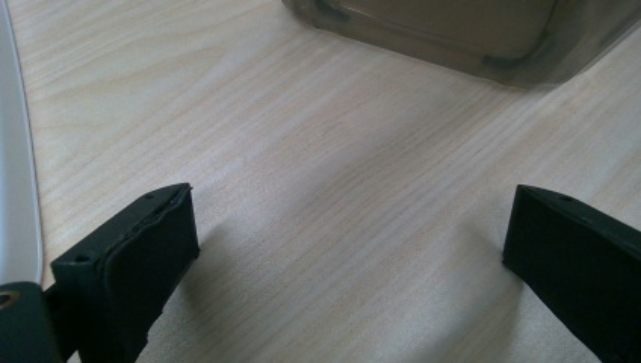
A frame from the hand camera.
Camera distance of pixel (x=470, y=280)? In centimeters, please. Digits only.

9.9

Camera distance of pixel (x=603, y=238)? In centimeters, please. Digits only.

6.4

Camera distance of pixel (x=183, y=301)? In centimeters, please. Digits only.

9.6

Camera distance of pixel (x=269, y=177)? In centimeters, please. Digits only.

11.3

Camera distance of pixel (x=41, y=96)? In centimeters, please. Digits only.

12.6

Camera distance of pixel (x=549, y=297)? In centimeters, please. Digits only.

7.7

